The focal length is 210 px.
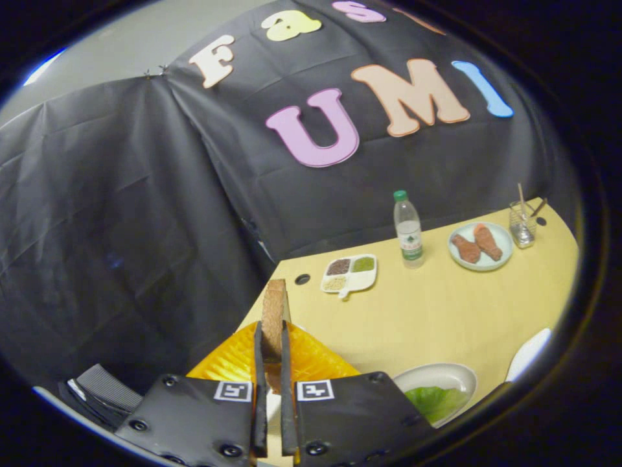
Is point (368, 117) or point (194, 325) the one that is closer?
point (368, 117)

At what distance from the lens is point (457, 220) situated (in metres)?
0.731

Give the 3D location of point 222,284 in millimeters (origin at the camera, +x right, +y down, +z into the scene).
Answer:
(-388, 260, 861)

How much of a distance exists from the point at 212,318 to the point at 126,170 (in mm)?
814

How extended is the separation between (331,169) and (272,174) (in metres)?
0.249

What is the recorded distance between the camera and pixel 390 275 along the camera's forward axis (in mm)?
579

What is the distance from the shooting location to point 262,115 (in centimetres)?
72.9

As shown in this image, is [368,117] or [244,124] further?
[244,124]

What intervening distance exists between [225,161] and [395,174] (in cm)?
70.6

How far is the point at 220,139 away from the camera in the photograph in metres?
0.802

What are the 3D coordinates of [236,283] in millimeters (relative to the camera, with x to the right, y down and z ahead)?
(-328, 256, 889)

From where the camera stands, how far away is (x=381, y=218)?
0.837m

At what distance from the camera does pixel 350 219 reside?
0.874m

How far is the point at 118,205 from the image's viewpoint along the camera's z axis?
530 millimetres

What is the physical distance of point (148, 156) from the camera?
636 millimetres

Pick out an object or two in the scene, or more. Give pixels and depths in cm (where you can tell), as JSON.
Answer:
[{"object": "seasoning dish", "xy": [350, 273], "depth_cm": 62.4}, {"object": "orange toaster", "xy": [302, 360]}]

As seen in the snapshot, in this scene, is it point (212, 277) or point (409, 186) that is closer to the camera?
point (409, 186)

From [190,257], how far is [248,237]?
0.979ft
